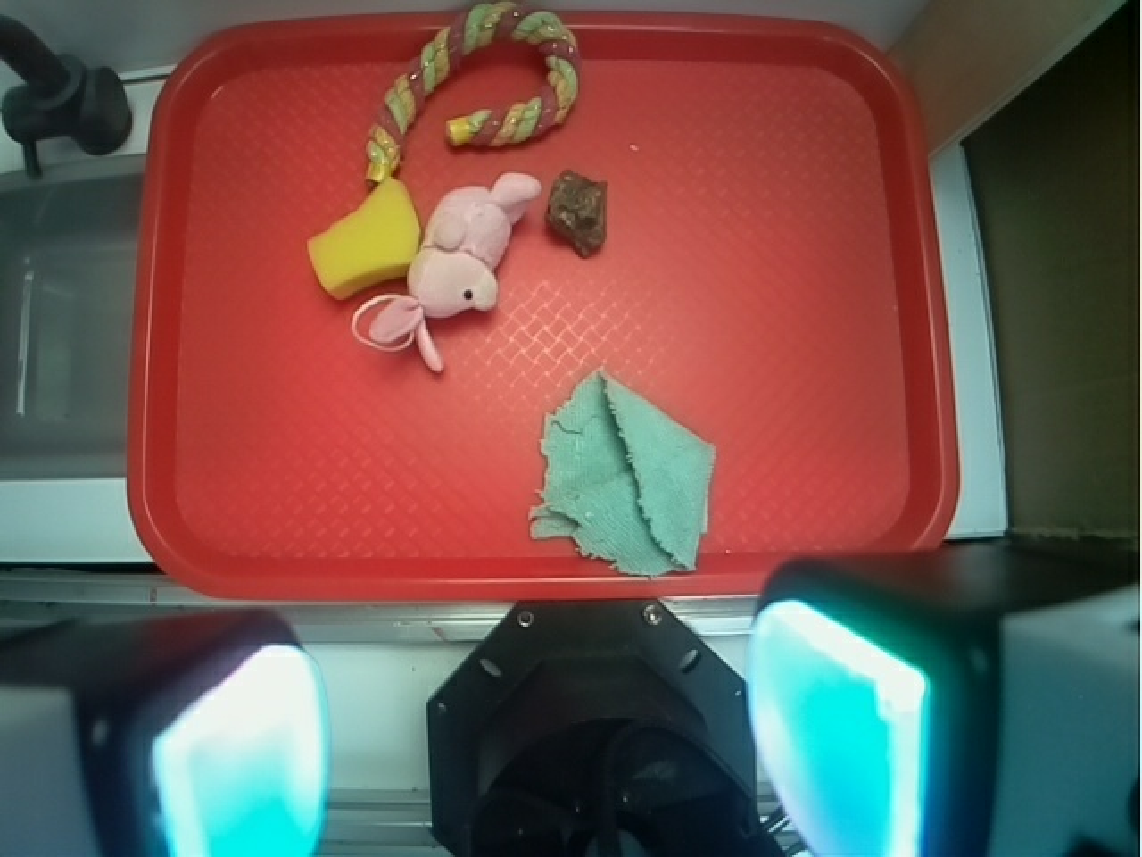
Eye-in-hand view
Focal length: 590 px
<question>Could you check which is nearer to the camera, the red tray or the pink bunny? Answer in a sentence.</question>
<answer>Out of the red tray and the pink bunny, closest to the camera is the pink bunny.</answer>
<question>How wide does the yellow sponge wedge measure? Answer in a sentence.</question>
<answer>The span of the yellow sponge wedge from edge to edge is 3.6 centimetres.</answer>
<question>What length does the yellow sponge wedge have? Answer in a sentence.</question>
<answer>Along its longest axis, the yellow sponge wedge measures 5.5 centimetres.</answer>
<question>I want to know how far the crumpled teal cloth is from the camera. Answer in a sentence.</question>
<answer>From where the picture was taken, the crumpled teal cloth is about 28.1 centimetres away.</answer>
